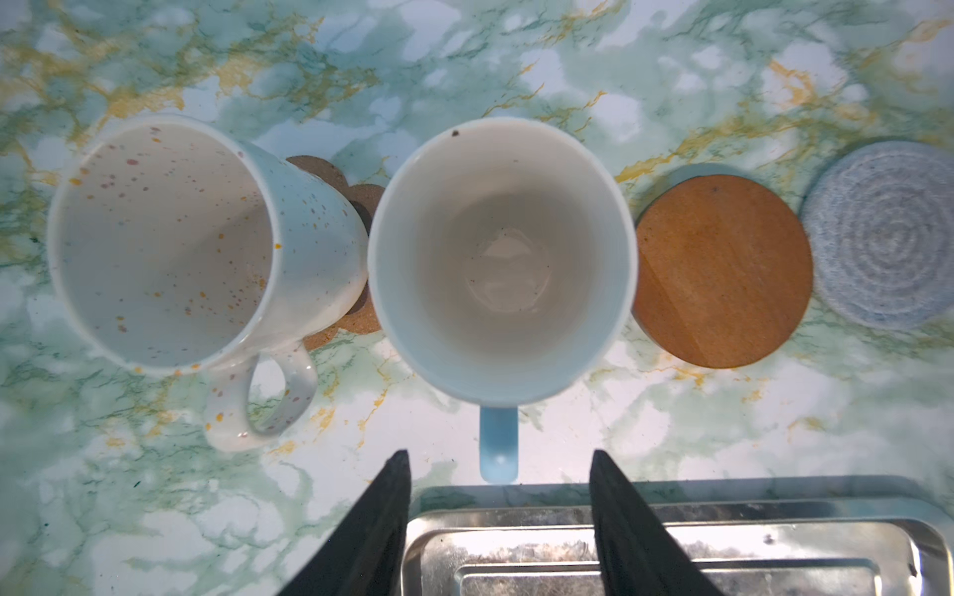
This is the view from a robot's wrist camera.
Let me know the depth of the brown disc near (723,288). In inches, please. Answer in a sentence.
Along the camera's viewing axis, the brown disc near (723,288) is 7.9 in out.
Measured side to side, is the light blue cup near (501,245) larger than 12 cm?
No.
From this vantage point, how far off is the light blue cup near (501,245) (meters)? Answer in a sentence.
The light blue cup near (501,245) has a depth from the camera of 0.205 m.
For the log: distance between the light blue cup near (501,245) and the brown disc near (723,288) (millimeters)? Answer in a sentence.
A straight line from the light blue cup near (501,245) to the brown disc near (723,288) would be 135 mm long.
